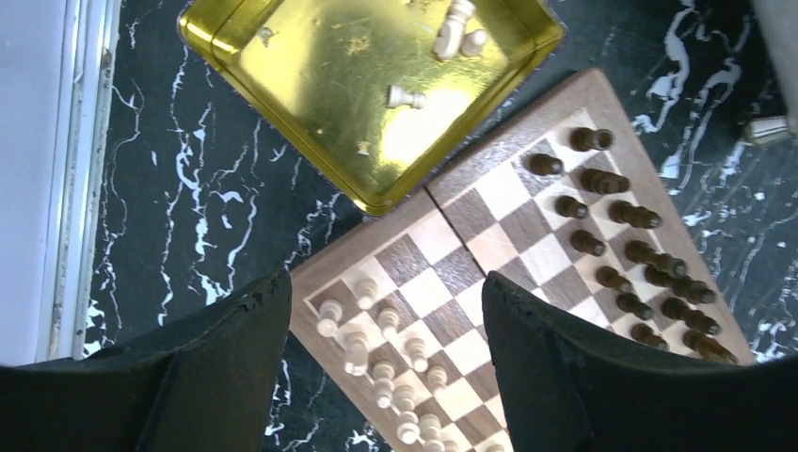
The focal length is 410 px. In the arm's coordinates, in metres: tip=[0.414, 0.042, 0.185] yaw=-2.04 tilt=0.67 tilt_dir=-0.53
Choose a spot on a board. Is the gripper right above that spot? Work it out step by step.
Board: pixel (477, 225)
Spot straight below the gripper: (380, 219)
Error right in the image ~ 0.070 m
Error up in the image ~ -0.009 m
Image right, in the arm's axes = (cos(yaw), sin(yaw)) = (cos(-2.04), sin(-2.04)) = (-0.452, -0.892)
Image up, in the arm's axes = (-sin(yaw), cos(yaw)) = (0.892, -0.452)
Move = error right * image right + error up * image up = 0.070 * (-0.452, -0.892) + (-0.009) * (0.892, -0.452) = (-0.040, -0.058) m
New position = tip + move = (0.414, 0.042) + (-0.040, -0.058) = (0.374, -0.016) m
Length of the move = sqrt((-0.040)**2 + (-0.058)**2) = 0.070 m
Lined up (within 0.02 m)? 0.070 >= 0.02, so no
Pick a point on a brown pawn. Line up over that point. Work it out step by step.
Brown pawn: pixel (677, 311)
Spot straight below the gripper: (380, 219)
Error right in the image ~ 0.224 m
Error up in the image ~ -0.075 m
Image right, in the arm's axes = (cos(yaw), sin(yaw)) = (cos(-2.04), sin(-2.04)) = (-0.452, -0.892)
Image up, in the arm's axes = (-sin(yaw), cos(yaw)) = (0.892, -0.452)
Move = error right * image right + error up * image up = 0.224 * (-0.452, -0.892) + (-0.075) * (0.892, -0.452) = (-0.168, -0.166) m
New position = tip + move = (0.414, 0.042) + (-0.168, -0.166) = (0.246, -0.124) m
Length of the move = sqrt((-0.168)**2 + (-0.166)**2) = 0.236 m
Lined up already (within 0.02 m)? 0.236 >= 0.02, so no
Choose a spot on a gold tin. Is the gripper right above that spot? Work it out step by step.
Gold tin: pixel (311, 56)
Spot straight below the gripper: (380, 219)
Error right in the image ~ -0.046 m
Error up in the image ~ 0.109 m
Image right, in the arm's axes = (cos(yaw), sin(yaw)) = (cos(-2.04), sin(-2.04)) = (-0.452, -0.892)
Image up, in the arm's axes = (-sin(yaw), cos(yaw)) = (0.892, -0.452)
Move = error right * image right + error up * image up = -0.046 * (-0.452, -0.892) + 0.109 * (0.892, -0.452) = (0.118, -0.008) m
New position = tip + move = (0.414, 0.042) + (0.118, -0.008) = (0.532, 0.034) m
Length of the move = sqrt(0.118**2 + (-0.008)**2) = 0.118 m
Lined up (within 0.02 m)? 0.118 >= 0.02, so no
